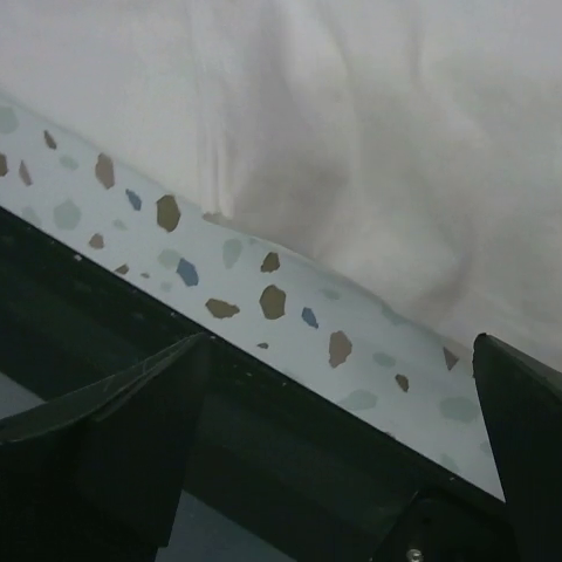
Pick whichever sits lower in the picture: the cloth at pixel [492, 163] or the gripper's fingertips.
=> the gripper's fingertips
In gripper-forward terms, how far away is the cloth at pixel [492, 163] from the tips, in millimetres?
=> 74
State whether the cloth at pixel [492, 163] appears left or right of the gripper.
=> right
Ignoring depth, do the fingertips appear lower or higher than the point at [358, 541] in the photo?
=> higher
